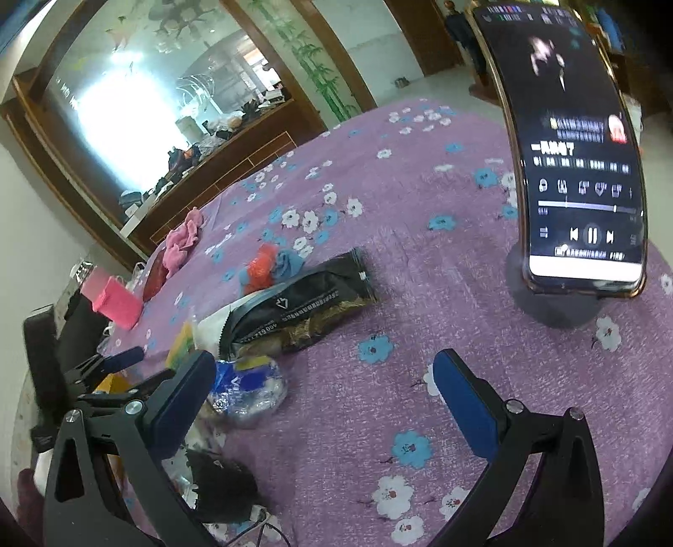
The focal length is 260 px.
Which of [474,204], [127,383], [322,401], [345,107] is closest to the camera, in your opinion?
[322,401]

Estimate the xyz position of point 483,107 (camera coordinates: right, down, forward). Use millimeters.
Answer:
(1403, -1470, 1578)

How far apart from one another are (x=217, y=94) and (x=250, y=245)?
3.509 feet

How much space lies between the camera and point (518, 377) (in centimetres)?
10.2

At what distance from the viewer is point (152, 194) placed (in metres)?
1.158

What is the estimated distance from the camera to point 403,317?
0.166 metres

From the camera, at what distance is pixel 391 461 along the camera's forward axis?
0.110 meters

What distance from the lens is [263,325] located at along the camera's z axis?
0.615 feet

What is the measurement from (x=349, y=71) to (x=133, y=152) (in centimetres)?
124.2

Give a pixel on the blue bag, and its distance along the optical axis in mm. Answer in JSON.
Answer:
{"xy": [248, 389], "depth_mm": 164}

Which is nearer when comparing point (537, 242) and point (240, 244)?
point (537, 242)

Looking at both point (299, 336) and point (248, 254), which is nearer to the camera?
point (299, 336)

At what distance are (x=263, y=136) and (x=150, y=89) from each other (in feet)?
2.430

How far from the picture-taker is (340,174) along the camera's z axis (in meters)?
0.349

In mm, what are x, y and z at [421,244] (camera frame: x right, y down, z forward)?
(78, -25, 197)

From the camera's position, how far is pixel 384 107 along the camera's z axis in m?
0.466

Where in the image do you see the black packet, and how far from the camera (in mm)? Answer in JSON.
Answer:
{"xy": [302, 303], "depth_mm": 186}

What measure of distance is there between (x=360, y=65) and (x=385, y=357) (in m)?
3.823

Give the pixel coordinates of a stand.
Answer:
[559, 311]

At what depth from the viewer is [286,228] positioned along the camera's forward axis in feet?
1.041
